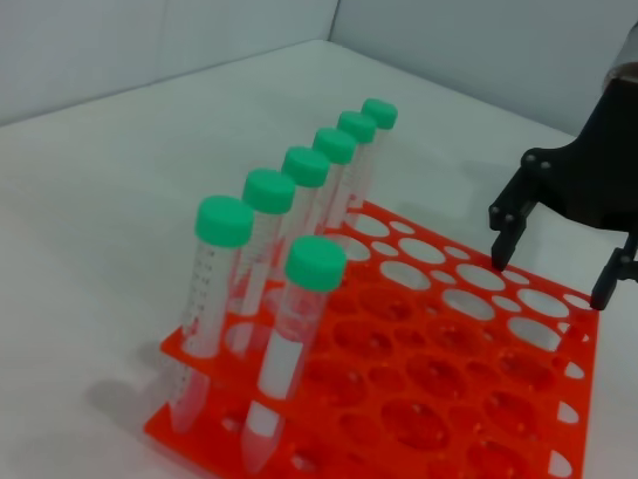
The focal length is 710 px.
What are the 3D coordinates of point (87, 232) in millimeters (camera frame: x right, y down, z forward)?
(-140, -4, 429)

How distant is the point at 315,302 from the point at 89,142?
1.110 ft

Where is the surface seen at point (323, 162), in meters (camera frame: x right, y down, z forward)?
(0.002, -0.035, 0.318)

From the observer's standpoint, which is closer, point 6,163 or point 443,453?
point 443,453

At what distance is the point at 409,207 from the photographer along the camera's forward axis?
589 mm

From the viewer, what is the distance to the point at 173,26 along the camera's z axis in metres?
0.644

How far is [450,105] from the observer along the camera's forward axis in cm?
87.0

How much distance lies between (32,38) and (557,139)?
0.611 metres

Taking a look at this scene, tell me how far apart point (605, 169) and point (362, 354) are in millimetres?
209

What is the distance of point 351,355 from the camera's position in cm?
31.7

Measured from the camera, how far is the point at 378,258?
0.393m

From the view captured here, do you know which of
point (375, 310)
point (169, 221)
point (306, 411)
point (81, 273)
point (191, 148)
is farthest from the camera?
point (191, 148)

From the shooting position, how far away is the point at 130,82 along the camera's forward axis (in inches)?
24.69

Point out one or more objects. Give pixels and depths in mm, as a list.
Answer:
- rack (445, 422): 292 mm

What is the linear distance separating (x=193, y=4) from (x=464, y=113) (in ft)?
1.171

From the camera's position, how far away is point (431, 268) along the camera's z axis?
397mm

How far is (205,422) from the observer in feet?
1.007

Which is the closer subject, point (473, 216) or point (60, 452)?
point (60, 452)
